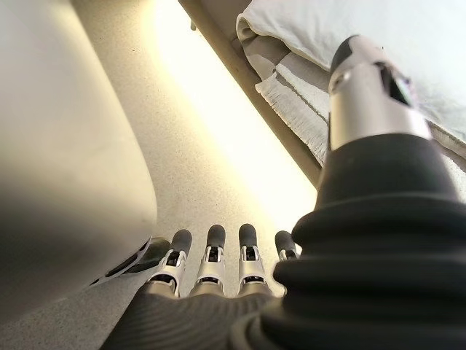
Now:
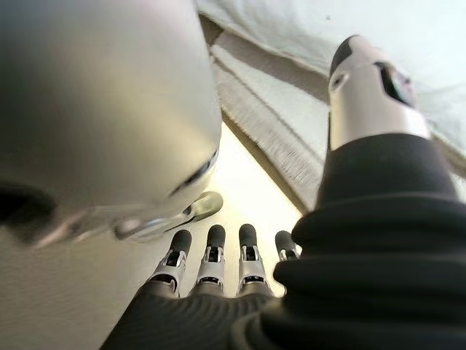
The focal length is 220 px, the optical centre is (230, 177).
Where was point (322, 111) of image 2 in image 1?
hidden
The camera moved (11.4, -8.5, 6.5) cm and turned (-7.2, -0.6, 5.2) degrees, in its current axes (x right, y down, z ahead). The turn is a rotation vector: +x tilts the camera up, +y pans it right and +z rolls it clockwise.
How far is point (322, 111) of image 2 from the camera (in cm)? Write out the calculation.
Same point in image 1: hidden, so can't triangulate
Depth ≈ 36.5 cm
